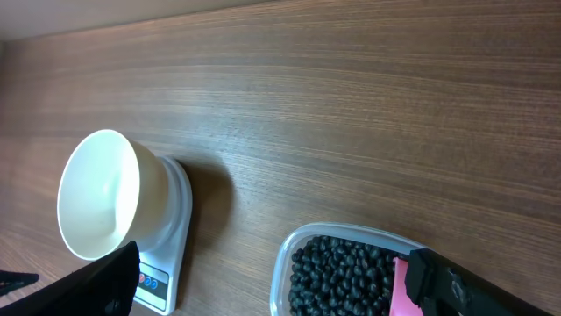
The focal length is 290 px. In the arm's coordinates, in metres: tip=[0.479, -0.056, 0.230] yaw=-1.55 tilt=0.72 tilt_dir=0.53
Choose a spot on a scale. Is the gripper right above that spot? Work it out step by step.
Scale: pixel (162, 247)
Spot straight below the gripper: (355, 230)
Error right in the picture ≈ -0.276 m
Error up in the picture ≈ -0.036 m
Picture right, in the arm's axes = (cos(yaw), sin(yaw)) = (cos(-1.55), sin(-1.55)) = (0.021, -1.000)
Picture up, in the arm's axes = (-sin(yaw), cos(yaw)) = (1.000, 0.021)
Move = error right * picture right + error up * picture up = -0.276 * (0.021, -1.000) + (-0.036) * (1.000, 0.021) = (-0.042, 0.275) m
New position = tip + move = (0.479, -0.056) + (-0.042, 0.275) = (0.437, 0.219) m
Length of the move = sqrt((-0.042)^2 + 0.275^2) = 0.278 m
Lined up (within 0.02 m)? 0.278 >= 0.02, so no
